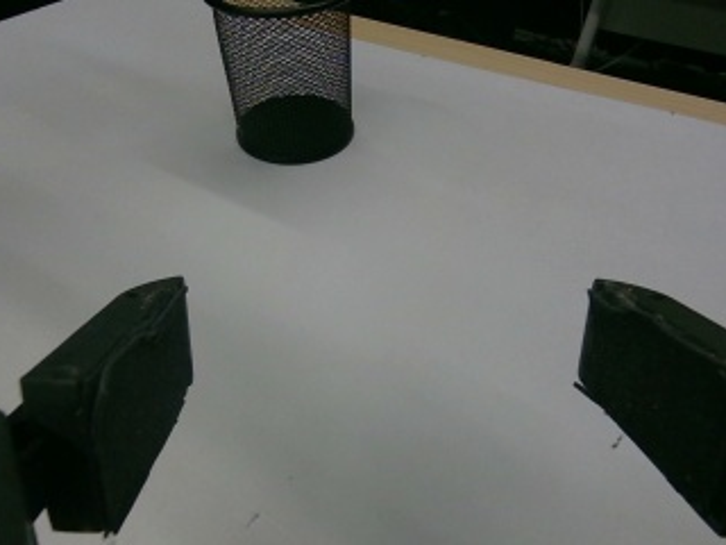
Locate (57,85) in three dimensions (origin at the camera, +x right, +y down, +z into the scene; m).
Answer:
(-0.254, -0.156, 0.395)

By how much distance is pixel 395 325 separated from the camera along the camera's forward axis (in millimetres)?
238

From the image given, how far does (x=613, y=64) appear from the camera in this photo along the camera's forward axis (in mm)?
1796

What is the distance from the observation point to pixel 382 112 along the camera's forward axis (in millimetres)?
372

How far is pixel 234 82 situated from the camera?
295mm

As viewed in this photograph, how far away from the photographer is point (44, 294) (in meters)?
0.245

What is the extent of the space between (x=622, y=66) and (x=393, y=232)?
6.288 feet

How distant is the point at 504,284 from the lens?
257mm

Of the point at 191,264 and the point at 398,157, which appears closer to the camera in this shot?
the point at 191,264

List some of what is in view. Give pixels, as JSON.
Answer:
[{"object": "mesh cup", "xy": [286, 73]}]

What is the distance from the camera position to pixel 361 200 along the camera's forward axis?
0.985 ft

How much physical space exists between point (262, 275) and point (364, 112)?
17.6cm

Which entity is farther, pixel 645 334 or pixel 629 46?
pixel 629 46

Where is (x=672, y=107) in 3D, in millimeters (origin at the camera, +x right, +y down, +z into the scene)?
(262, -140, 427)

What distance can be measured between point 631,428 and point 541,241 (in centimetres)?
20.6

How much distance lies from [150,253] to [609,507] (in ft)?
0.800

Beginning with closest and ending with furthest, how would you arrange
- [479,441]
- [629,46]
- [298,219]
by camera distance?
[479,441] → [298,219] → [629,46]

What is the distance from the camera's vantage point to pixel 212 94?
387 mm
